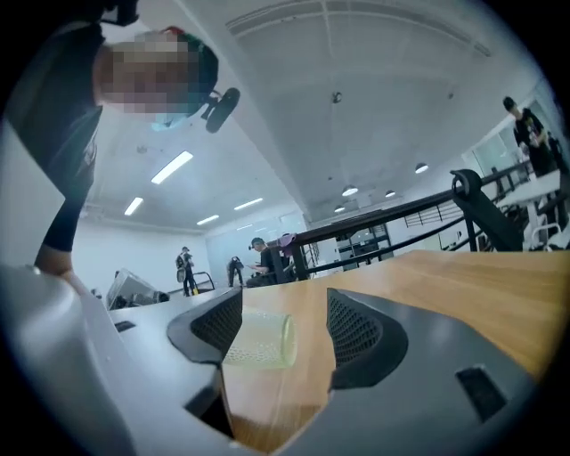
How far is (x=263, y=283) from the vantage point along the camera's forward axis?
200.0 cm

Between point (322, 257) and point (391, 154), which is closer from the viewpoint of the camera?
point (391, 154)

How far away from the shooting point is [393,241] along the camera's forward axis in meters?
5.37

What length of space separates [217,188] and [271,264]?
12.001ft

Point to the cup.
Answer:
[260, 339]

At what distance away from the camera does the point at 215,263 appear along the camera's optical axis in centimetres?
630.2

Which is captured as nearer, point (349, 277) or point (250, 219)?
point (349, 277)

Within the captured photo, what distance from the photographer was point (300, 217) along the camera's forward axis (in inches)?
225.21

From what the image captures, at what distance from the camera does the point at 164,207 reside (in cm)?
409.1

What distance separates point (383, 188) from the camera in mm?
5816

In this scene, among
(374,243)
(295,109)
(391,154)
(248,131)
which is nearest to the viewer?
(248,131)

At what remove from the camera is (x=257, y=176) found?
4319 mm

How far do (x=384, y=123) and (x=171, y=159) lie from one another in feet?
18.56

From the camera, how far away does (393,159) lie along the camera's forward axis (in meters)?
4.14

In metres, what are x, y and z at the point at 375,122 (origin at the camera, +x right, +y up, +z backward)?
(2.358, 2.713, -2.646)

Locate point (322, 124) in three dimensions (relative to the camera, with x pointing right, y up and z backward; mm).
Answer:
(863, 2370, -2670)

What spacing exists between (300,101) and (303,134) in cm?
88.5

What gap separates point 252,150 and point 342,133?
2406 millimetres
